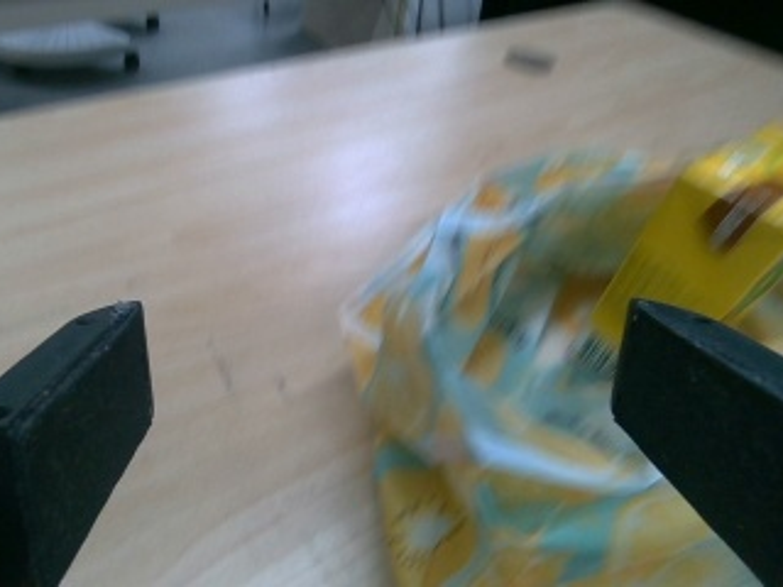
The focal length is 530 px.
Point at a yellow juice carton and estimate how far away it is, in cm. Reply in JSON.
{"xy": [749, 209], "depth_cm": 16.9}
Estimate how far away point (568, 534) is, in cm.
16.7
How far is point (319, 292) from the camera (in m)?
0.28
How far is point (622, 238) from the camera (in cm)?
24.7
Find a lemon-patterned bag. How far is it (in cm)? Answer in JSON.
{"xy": [529, 500], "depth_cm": 16.9}
